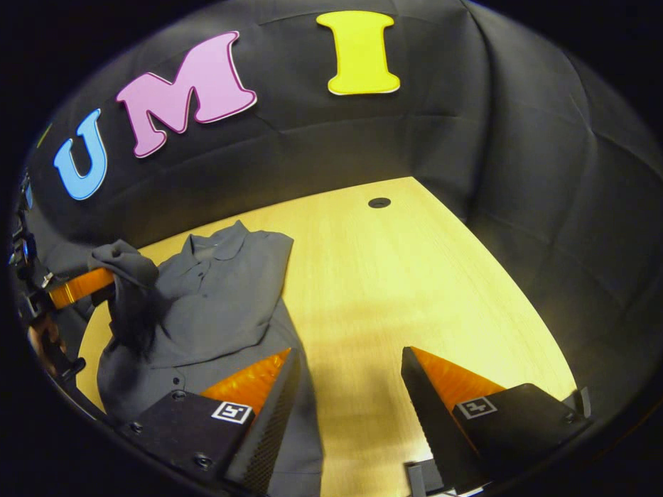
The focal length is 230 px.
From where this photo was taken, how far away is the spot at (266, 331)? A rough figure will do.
27 cm

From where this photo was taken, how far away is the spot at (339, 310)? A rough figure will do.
27 cm

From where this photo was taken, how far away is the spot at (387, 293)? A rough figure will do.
28 cm

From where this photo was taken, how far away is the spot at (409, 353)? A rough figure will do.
12 cm

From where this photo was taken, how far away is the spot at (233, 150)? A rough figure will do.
46 cm

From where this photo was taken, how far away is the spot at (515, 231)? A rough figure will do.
44 cm

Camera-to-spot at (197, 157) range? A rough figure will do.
45 cm

